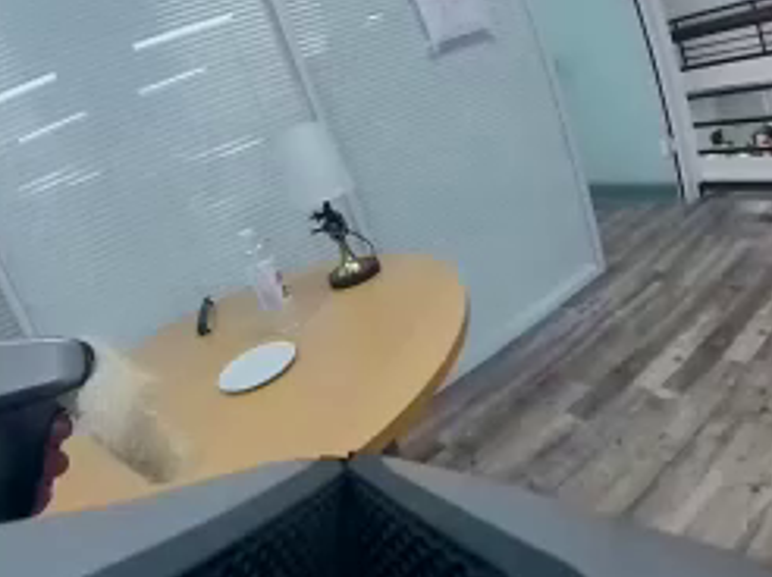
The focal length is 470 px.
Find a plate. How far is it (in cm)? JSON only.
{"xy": [258, 365], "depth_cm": 83.5}
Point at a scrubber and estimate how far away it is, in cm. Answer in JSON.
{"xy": [123, 437], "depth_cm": 18.3}
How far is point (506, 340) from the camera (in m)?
1.928
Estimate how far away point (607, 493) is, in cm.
106.9
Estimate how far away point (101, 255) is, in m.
1.318
